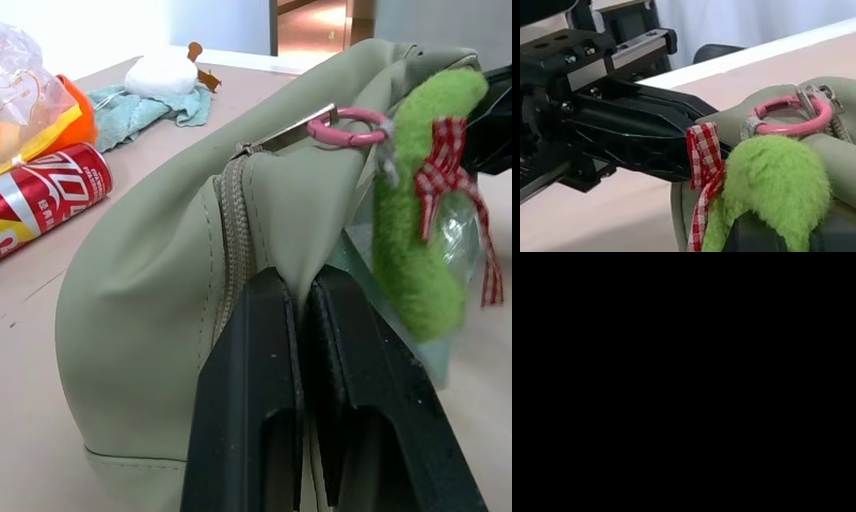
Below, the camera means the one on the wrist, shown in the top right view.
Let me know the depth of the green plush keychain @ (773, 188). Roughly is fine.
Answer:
8 cm
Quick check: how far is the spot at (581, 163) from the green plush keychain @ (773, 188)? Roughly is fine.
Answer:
12 cm
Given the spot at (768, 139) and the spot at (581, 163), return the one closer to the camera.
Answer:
the spot at (768, 139)
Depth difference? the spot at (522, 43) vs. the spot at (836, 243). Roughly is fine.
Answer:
13 cm
